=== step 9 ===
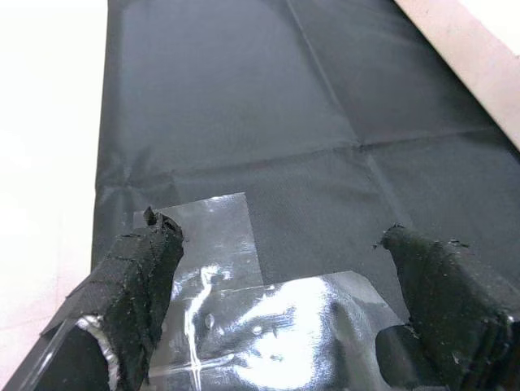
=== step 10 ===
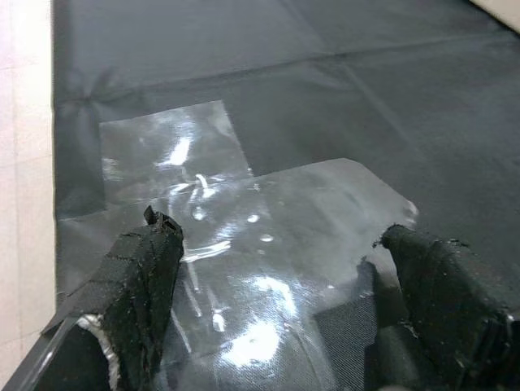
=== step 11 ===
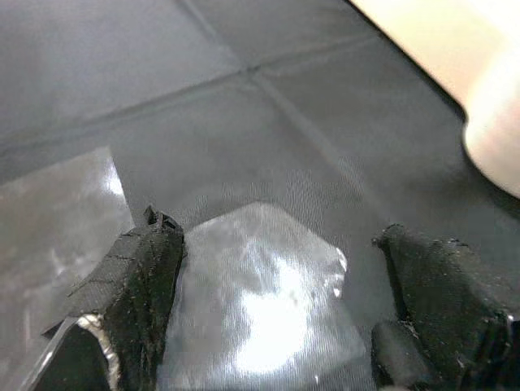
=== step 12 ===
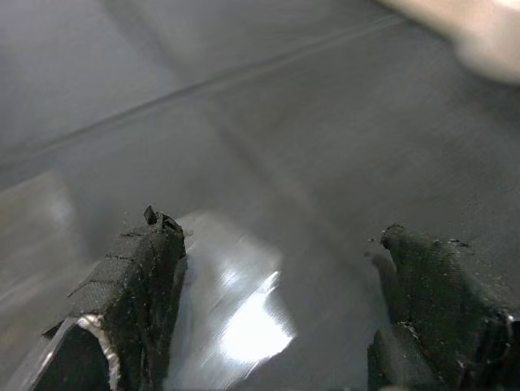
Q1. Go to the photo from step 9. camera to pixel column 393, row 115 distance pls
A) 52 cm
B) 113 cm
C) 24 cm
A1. C

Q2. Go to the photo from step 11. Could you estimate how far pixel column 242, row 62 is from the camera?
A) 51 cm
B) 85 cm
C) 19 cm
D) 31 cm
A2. C

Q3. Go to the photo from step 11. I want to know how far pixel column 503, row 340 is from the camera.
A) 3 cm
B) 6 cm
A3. B

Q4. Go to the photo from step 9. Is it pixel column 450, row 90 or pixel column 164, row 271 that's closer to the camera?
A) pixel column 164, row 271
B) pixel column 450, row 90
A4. A

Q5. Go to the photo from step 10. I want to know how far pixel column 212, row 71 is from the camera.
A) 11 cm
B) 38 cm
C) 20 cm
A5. C

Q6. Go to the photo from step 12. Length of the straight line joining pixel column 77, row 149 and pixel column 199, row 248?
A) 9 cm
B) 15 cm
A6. A

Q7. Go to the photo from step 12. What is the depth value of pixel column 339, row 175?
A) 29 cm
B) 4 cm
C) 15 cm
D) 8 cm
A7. C

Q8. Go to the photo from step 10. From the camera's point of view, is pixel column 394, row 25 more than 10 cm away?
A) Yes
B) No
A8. A

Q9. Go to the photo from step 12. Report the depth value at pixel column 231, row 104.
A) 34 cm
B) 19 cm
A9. B

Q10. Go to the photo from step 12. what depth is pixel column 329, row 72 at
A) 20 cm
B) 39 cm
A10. A

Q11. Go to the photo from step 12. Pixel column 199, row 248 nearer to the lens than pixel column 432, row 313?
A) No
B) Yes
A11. A

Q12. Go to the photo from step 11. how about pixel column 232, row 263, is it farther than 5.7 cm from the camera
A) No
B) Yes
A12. B

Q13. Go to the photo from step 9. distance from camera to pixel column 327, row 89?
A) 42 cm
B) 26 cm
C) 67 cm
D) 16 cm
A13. B

